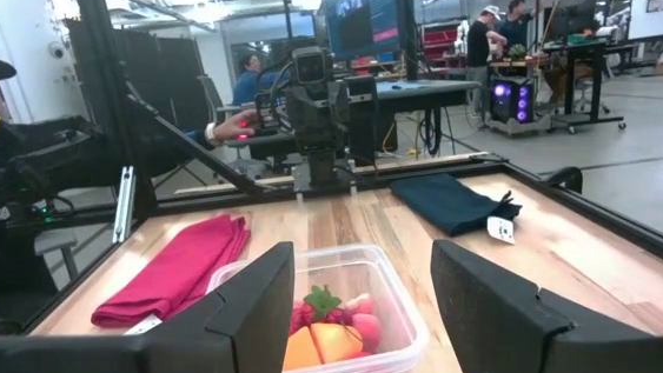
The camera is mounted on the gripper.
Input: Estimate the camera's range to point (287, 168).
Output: ~1.001 m
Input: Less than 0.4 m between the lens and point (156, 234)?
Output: No
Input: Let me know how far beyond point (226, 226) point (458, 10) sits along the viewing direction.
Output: ~3.638 m
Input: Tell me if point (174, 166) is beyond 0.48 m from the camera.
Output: Yes
